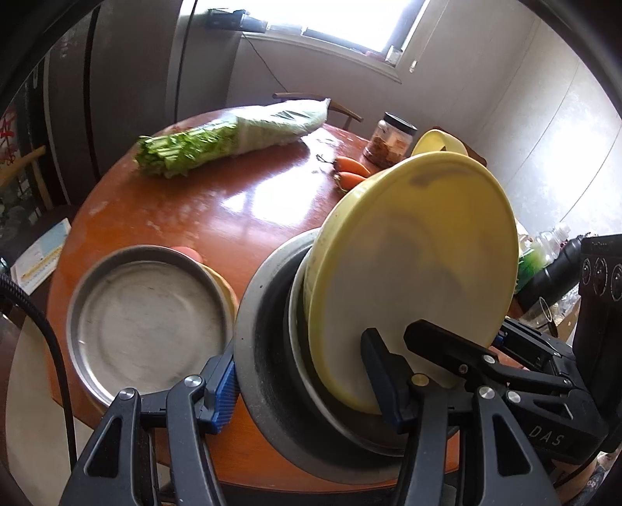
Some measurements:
Looking at this photo, what's the depth of the spot at pixel (130, 187)? It's 0.266 metres away.
Next: depth of the round wooden table at pixel (234, 209) minus depth of the steel plate at pixel (148, 319). Roughly 0.142 metres farther from the camera.
Who's farther from the camera here, the spot at pixel (138, 361) or the spot at pixel (184, 104)? The spot at pixel (184, 104) is farther.
Distance of the spot at pixel (155, 310) from the lens? Close to 0.166 metres.
the spot at pixel (138, 347) or the spot at pixel (335, 71) nearer to camera That would be the spot at pixel (138, 347).
What distance separates the spot at pixel (475, 292) from the camera? 0.106 metres.
